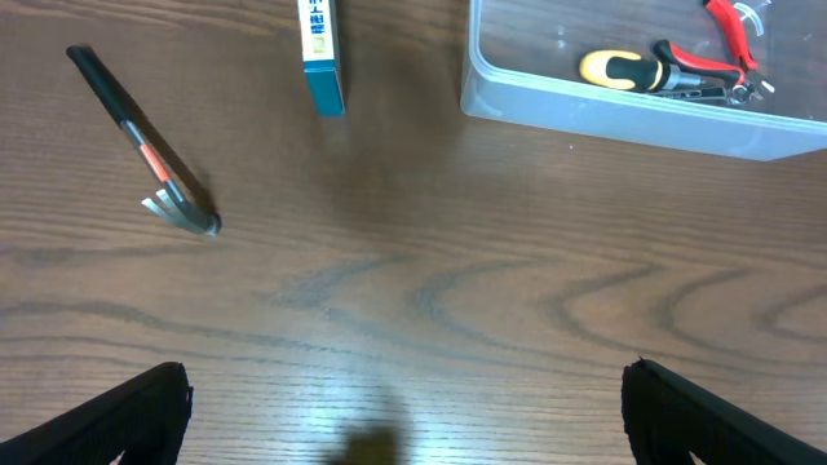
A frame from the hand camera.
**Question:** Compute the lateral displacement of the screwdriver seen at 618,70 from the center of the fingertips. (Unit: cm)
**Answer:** It comes to 16.6 cm to the right.

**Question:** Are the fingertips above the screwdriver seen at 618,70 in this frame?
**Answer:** No.

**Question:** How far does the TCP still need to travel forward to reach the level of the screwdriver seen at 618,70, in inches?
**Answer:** Approximately 11.7 in.

